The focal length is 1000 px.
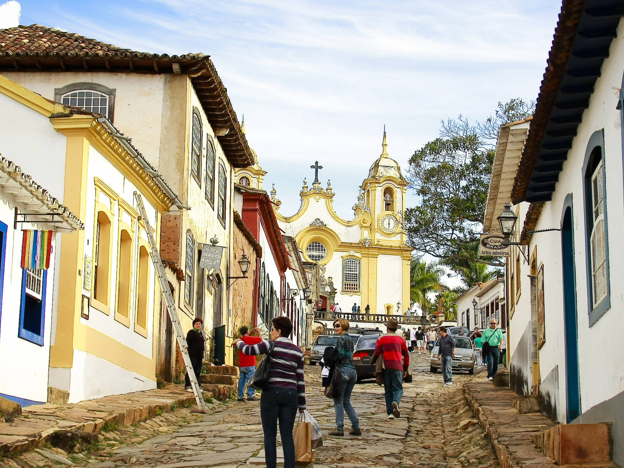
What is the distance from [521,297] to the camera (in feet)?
66.3

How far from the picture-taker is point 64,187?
15.0 meters

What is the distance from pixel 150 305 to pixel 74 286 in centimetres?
448

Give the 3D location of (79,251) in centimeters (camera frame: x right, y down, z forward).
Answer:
(-342, 26, 1477)

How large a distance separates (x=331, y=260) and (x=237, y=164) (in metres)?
47.8

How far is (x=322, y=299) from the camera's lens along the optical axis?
68.3m

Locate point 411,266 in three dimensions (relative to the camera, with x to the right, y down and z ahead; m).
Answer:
(7.46, 2.41, 75.36)

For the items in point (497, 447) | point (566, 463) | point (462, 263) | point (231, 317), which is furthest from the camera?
point (462, 263)

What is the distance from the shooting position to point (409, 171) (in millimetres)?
44399

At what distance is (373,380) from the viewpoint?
24.7 metres

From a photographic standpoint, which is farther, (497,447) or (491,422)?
(491,422)

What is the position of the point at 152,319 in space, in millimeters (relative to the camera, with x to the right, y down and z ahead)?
(-3060, 1634, 19193)

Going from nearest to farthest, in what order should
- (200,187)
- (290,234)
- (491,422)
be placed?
(491,422) → (200,187) → (290,234)

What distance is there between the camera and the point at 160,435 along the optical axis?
43.4 feet

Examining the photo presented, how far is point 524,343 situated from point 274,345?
9692 mm

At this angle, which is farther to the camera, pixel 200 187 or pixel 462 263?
pixel 462 263

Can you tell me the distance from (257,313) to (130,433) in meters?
20.3

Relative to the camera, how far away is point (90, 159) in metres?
15.3

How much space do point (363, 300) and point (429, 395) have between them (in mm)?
51170

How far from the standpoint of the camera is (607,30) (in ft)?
27.5

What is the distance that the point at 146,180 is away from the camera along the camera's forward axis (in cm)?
1827

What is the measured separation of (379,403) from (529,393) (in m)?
2.77
